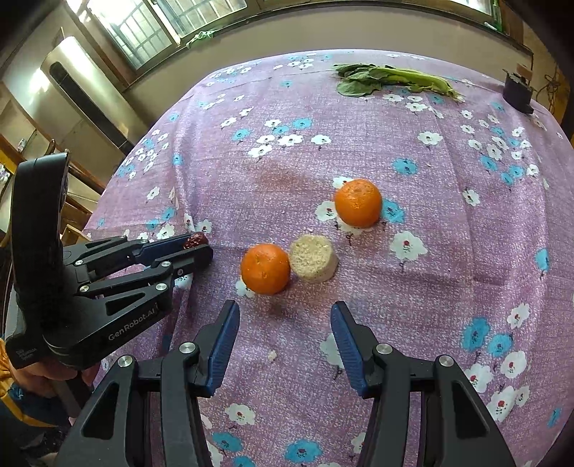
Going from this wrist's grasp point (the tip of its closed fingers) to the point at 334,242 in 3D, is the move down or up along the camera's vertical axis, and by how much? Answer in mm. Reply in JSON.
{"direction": "up", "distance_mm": 40}

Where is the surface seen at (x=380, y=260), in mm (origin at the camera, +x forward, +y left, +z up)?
(141, -66, -9)

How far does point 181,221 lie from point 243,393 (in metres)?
0.176

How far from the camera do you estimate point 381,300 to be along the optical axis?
0.429 feet

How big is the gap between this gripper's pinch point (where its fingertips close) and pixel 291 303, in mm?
19

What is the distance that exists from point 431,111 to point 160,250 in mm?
326

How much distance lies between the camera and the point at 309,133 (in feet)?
0.712

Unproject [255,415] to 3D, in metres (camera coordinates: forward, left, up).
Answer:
(0.122, 0.020, -0.118)

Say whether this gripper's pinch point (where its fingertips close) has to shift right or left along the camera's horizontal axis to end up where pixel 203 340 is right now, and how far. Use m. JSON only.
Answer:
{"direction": "left", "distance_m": 0.034}

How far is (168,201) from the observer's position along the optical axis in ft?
0.803

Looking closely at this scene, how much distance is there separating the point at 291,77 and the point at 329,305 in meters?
0.374

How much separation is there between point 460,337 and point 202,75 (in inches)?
65.09

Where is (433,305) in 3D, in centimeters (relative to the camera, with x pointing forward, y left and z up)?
(11.7, -9.9, -3.8)

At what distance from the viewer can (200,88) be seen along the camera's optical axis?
41.3 cm

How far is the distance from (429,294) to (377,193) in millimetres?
77

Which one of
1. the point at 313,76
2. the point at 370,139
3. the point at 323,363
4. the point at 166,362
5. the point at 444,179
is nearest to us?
the point at 166,362

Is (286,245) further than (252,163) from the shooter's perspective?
No

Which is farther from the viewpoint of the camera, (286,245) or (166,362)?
(286,245)

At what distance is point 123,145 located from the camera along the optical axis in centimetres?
131.9

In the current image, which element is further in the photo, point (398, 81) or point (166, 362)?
point (398, 81)

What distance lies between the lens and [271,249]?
0.142 metres

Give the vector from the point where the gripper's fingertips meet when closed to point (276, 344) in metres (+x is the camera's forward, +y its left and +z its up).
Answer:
(0.010, 0.006, -0.028)

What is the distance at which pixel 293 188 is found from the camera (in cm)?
18.8

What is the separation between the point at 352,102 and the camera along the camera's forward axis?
22.4 cm

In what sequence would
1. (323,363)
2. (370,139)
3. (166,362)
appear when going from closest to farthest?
(166,362)
(323,363)
(370,139)

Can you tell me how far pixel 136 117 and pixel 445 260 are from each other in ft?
6.938

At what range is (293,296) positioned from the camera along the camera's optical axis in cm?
14.9
